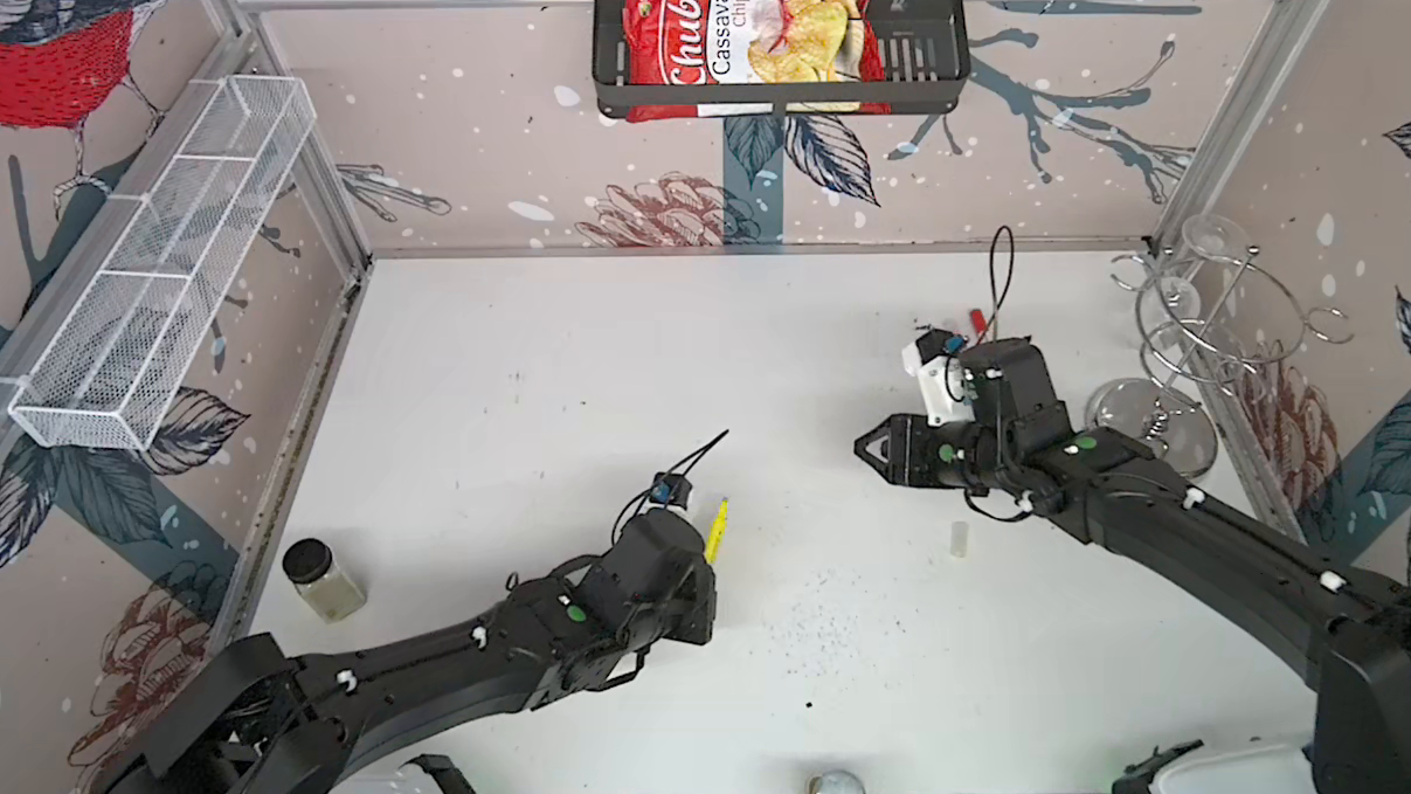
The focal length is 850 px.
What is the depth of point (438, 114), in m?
1.098
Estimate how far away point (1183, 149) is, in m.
1.147
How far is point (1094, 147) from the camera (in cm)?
115.2
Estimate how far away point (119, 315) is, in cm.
74.8
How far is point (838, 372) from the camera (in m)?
1.095
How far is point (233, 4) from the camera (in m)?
0.945
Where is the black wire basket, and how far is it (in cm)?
(928, 45), 96.3 cm
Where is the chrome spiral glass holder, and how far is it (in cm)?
(1212, 312), 116.2 cm
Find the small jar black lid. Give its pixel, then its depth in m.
(309, 560), 0.844 m
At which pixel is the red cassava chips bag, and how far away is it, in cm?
(709, 30), 89.9 cm
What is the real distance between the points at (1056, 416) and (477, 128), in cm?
81.1
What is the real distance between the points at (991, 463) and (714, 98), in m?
0.469
